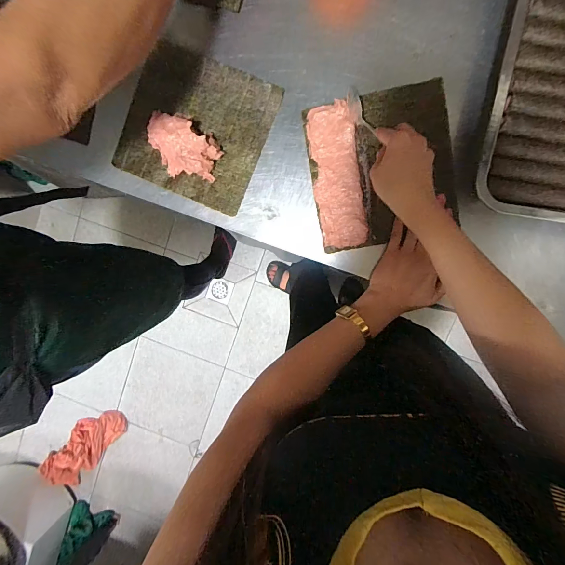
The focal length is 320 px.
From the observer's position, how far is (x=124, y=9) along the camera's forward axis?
0.268m

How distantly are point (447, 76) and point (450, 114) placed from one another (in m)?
0.049

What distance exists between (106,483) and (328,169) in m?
1.713

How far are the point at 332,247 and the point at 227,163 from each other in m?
0.193

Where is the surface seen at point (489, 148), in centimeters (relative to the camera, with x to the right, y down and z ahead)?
(24.5, -15.9, 37.8)

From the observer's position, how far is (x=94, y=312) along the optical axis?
53.5 centimetres

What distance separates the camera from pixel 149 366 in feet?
4.505

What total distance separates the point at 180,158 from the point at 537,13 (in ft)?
1.555

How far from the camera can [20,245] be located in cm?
45.9

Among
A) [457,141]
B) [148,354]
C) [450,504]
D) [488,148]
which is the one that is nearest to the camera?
[450,504]

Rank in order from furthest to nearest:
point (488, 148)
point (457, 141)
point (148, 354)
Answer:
point (148, 354)
point (457, 141)
point (488, 148)

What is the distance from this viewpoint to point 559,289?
44.5 centimetres

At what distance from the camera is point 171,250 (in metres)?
1.314

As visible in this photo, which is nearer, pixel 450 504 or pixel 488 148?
pixel 450 504

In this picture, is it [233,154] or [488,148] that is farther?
[233,154]

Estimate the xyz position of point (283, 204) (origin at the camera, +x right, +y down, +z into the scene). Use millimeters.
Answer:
(2, -113, 460)

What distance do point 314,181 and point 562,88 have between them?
12.37 inches

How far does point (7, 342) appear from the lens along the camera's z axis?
1.265ft

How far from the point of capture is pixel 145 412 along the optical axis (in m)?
1.412

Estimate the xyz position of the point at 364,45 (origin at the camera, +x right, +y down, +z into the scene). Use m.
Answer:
(0.108, -0.314, 0.423)

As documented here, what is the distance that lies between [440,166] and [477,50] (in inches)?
5.87

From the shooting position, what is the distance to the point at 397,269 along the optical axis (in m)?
0.432

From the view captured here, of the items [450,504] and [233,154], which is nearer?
[450,504]
